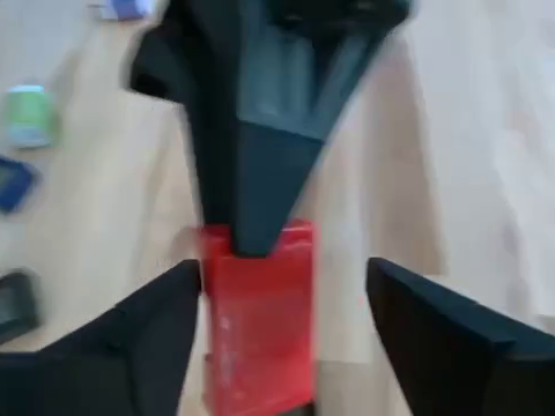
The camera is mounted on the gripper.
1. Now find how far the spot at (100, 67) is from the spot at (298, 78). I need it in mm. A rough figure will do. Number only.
273
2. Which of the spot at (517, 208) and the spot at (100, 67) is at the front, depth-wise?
spot at (517, 208)
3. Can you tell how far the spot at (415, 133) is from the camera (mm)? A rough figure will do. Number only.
265
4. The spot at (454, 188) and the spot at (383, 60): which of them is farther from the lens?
spot at (383, 60)
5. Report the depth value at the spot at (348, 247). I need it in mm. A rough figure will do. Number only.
226
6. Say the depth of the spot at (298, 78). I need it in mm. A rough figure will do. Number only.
104
